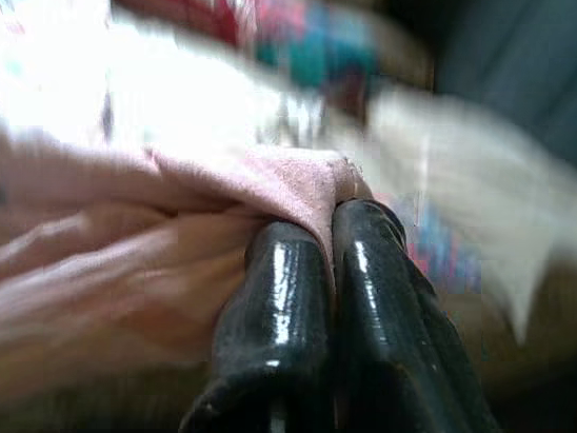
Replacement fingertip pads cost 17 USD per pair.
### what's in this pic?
A close-up of two shiny black gripper fingers at a fold of soft pink fabric, with a blurry background.

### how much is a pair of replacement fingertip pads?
A pair costs 17 USD.

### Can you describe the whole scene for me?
Two glossy black gripper fingers reach in from the bottom and meet at a fold of pale pink cloth. More of the pink cloth spreads out to the left. The background is heavily blurred, with bright white, beige, red and teal patches and a dark area at the upper right.

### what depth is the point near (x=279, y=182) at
approximately 0.090 metres

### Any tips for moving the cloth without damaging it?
Keep a firm but gentle pinch on the fold and lift slowly so the fabric doesn't snag or stretch.

